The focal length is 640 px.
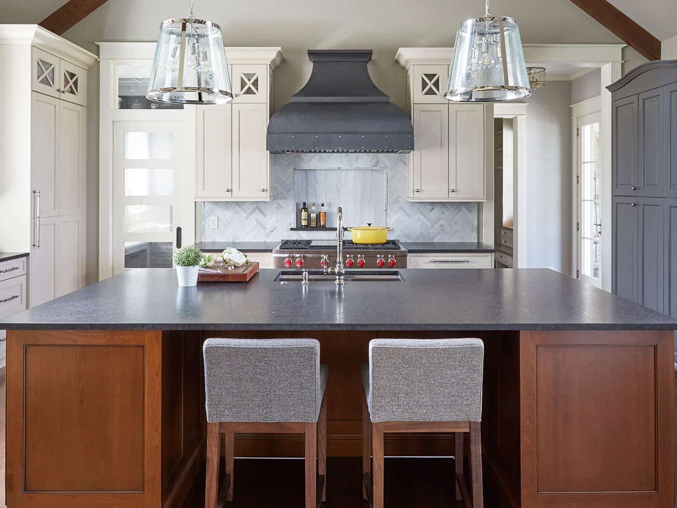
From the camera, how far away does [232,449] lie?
2.81 m

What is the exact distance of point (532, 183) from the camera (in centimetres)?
754

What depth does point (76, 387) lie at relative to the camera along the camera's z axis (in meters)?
2.41

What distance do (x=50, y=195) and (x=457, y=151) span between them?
11.1ft

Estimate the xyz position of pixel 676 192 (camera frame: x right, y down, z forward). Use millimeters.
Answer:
(2328, -425, 4367)

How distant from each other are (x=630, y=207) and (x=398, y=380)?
355cm

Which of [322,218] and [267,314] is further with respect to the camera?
[322,218]

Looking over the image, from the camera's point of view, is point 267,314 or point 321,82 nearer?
point 267,314

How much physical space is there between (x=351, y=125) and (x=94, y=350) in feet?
10.7

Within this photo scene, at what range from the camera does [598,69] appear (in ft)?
21.5

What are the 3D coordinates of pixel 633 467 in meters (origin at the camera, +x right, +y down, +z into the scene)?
(1.11, 0.80, 2.39)

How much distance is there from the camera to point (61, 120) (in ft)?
17.4

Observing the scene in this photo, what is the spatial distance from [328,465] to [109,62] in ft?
14.0

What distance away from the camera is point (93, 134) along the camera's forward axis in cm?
581

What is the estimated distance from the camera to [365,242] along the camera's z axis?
5473 mm

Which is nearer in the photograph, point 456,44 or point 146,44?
point 456,44

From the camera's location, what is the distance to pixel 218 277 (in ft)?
10.8

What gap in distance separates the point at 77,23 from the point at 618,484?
219 inches

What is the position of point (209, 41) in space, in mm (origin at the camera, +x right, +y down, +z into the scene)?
(-506, -832, 2524)

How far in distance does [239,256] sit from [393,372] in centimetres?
145

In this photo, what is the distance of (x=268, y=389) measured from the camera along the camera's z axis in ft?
7.45
